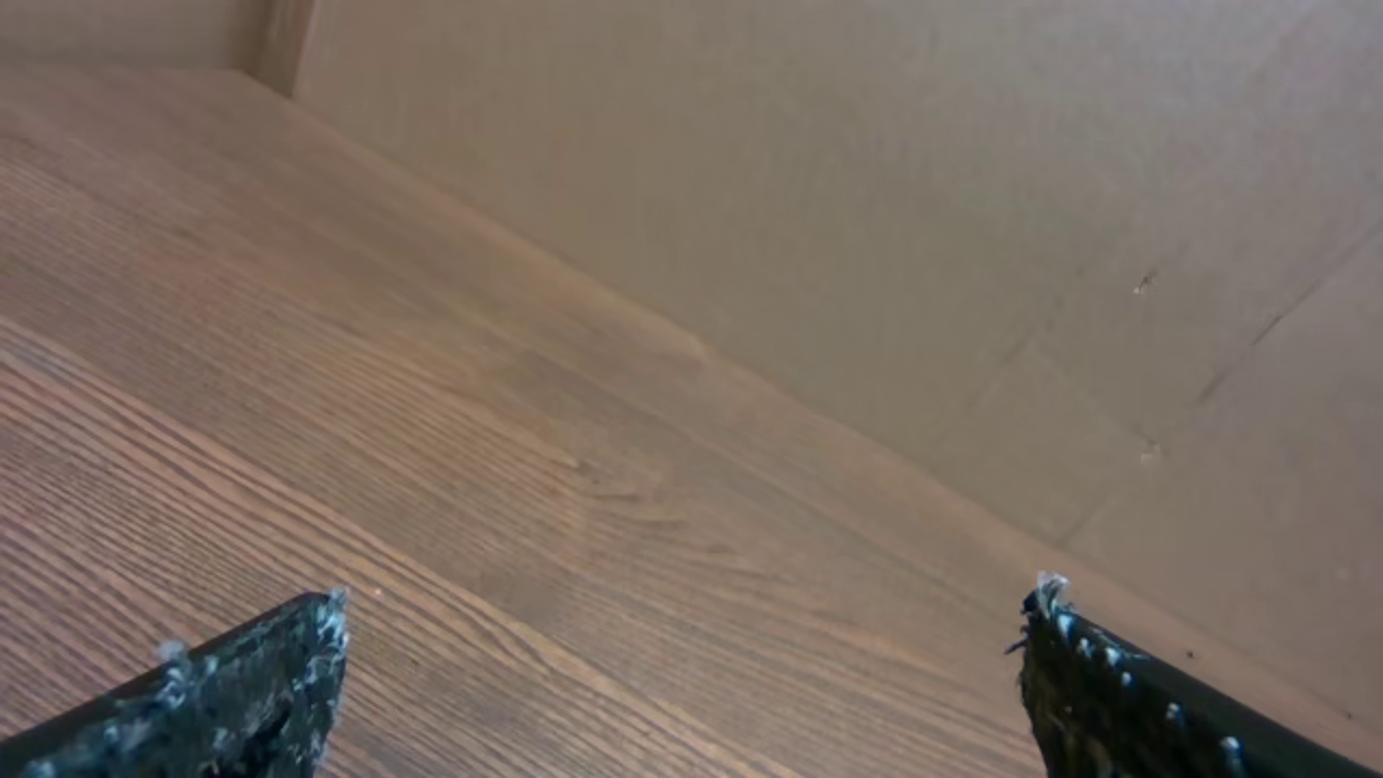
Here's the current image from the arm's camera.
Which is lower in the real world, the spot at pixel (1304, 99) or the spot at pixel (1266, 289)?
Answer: spot at pixel (1266, 289)
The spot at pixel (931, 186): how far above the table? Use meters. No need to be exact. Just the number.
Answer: 0.20
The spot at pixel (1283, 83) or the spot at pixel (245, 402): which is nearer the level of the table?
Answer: spot at pixel (245, 402)
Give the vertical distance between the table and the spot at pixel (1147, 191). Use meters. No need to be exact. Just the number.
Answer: 0.28
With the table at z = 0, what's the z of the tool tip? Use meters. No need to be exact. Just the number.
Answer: 0.17
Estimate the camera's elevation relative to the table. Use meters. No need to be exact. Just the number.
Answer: 0.24
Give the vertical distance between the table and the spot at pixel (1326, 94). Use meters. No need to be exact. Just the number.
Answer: 0.38
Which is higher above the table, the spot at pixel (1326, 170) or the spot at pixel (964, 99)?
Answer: spot at pixel (1326, 170)
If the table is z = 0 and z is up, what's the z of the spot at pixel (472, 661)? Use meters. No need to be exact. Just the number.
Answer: 0.00
